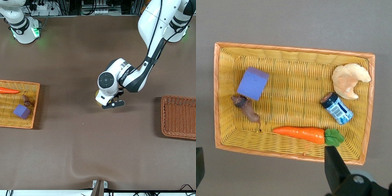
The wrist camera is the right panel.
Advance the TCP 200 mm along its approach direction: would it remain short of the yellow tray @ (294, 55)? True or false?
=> true
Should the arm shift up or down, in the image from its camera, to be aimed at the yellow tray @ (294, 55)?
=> up
